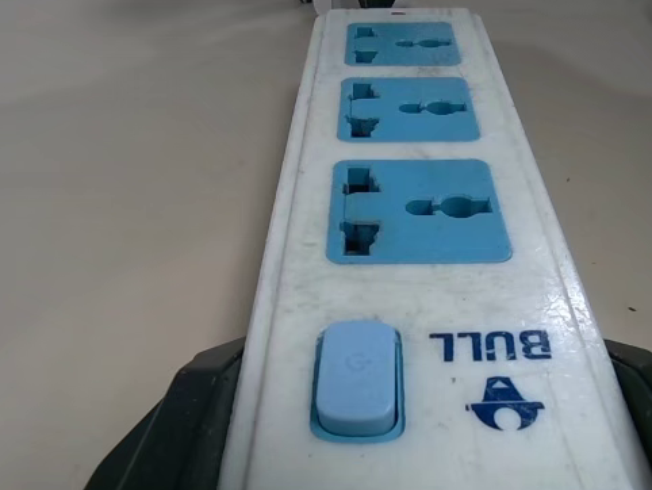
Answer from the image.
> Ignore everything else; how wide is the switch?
1.1 cm
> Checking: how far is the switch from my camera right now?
7.1 cm
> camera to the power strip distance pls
7.1 cm
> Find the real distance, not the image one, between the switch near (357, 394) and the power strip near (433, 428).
1.1 cm
